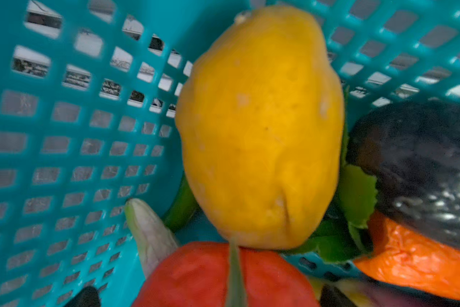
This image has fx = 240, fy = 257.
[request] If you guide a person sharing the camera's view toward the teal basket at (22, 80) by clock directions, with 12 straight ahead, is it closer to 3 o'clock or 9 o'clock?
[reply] 9 o'clock
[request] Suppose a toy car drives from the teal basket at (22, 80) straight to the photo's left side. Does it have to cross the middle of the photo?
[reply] no
